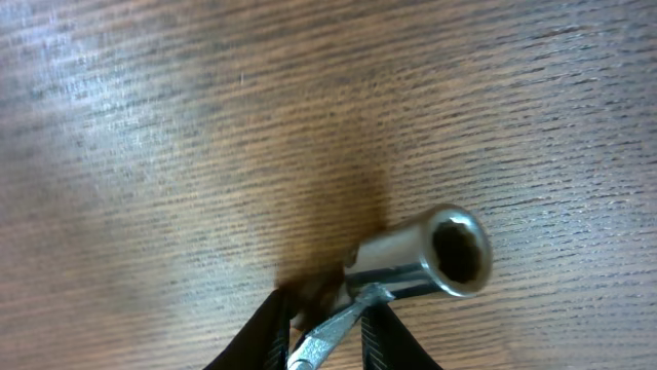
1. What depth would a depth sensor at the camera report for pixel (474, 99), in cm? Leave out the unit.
7.5
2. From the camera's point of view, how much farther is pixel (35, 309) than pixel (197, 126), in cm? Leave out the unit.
2.1
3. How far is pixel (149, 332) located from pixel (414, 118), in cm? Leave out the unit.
10.0
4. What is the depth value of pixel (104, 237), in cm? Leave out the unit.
9.0
